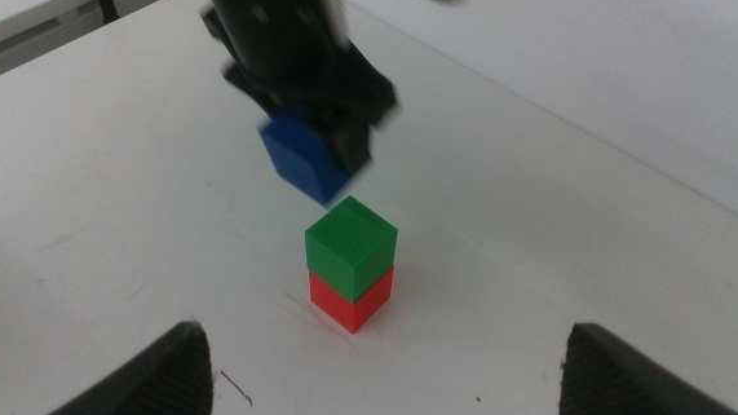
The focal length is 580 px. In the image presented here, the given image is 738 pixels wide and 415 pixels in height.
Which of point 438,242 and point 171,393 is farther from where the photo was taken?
point 438,242

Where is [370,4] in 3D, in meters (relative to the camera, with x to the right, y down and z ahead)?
(0.002, -0.275, 0.793)

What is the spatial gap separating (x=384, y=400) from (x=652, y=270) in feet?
0.94

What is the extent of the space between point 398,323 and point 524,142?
0.26 meters

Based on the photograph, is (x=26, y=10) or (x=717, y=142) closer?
(x=717, y=142)

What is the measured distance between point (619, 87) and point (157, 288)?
1.654 feet

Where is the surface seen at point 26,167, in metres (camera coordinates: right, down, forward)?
(-0.347, -0.041, 0.590)

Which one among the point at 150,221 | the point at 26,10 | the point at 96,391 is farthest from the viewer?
the point at 26,10

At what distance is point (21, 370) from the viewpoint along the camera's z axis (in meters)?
0.46

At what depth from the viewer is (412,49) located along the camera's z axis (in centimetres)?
73.4

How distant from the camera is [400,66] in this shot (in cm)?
71.5

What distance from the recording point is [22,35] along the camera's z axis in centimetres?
77.4

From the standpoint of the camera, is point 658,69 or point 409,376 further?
point 658,69

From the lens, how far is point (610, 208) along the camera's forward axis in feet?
1.96

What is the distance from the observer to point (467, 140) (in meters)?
0.64

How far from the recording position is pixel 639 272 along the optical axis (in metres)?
0.56

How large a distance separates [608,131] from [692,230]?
0.469 ft

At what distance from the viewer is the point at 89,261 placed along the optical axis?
20.66 inches

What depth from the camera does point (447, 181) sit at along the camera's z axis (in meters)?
0.60

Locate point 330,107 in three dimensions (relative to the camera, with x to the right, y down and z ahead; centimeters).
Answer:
(-2.1, -5.4, 31.8)

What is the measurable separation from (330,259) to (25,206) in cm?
32.7

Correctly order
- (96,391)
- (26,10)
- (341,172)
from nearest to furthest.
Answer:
(96,391) → (341,172) → (26,10)

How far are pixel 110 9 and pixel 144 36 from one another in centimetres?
11.5
